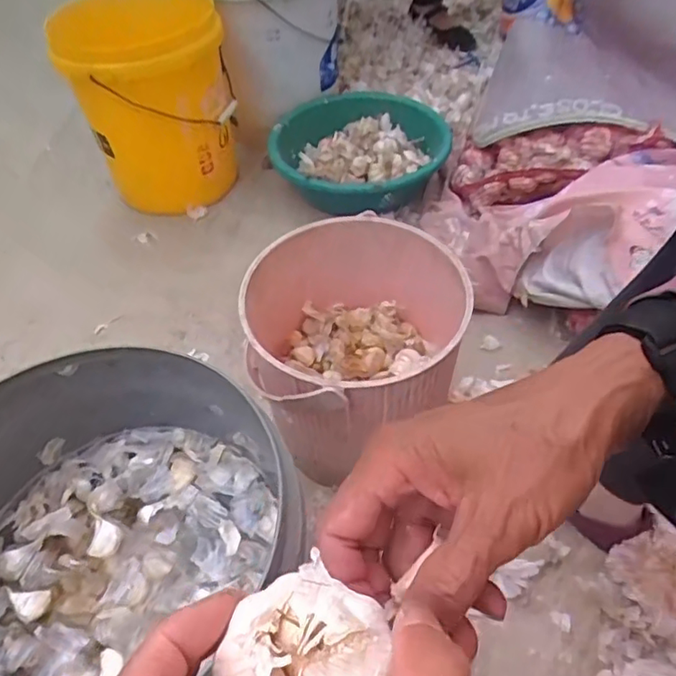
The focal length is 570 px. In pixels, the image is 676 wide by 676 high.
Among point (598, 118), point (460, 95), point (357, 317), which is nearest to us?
point (357, 317)

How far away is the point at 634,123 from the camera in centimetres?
101.3

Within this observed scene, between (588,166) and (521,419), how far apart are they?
0.96 metres

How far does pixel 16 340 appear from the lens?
93.7 centimetres

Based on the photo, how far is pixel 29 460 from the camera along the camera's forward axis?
0.52 metres

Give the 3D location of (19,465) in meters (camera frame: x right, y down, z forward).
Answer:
(-0.284, 0.113, 0.512)

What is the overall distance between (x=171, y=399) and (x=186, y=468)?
0.212 ft

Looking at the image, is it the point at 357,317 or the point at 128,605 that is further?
the point at 357,317

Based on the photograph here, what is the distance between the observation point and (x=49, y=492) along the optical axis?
1.689 ft

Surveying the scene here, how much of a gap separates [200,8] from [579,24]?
79.0cm

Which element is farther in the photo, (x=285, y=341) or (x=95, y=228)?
(x=95, y=228)

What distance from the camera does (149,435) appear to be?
549mm

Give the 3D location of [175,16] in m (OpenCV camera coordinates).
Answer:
(-0.270, -0.534, 0.954)

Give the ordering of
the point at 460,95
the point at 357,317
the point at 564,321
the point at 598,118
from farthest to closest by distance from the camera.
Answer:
the point at 460,95 > the point at 598,118 > the point at 564,321 > the point at 357,317

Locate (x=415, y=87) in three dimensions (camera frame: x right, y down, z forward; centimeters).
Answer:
(19.3, -62.6, 143.9)

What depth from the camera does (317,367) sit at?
74.2cm

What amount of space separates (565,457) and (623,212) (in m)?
0.69

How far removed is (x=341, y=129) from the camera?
4.031 ft

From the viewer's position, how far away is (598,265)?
0.78 metres

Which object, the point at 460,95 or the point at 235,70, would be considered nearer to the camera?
the point at 235,70

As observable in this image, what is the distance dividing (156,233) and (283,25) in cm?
46.0

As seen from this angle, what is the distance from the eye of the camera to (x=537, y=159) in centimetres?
104.4

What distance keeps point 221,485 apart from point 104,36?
0.84m
